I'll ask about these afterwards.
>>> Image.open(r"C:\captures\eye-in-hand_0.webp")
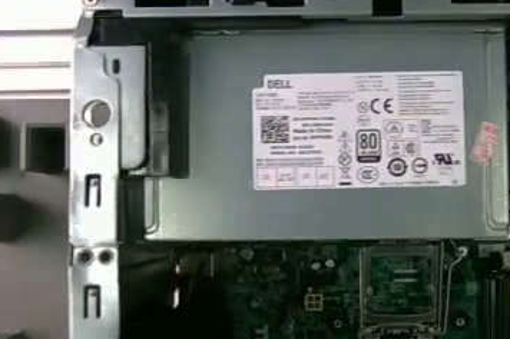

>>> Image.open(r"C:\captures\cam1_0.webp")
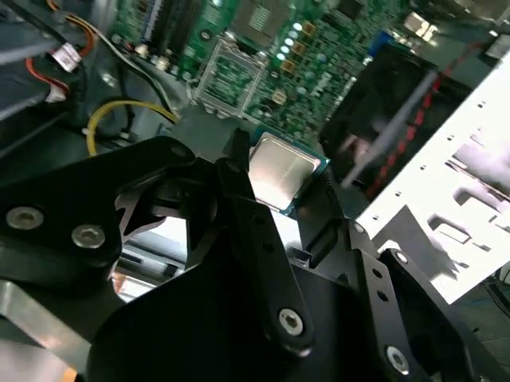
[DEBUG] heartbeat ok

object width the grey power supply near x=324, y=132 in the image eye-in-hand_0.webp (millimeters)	79
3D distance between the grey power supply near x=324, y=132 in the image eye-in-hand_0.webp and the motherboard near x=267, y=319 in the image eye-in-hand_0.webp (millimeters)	174
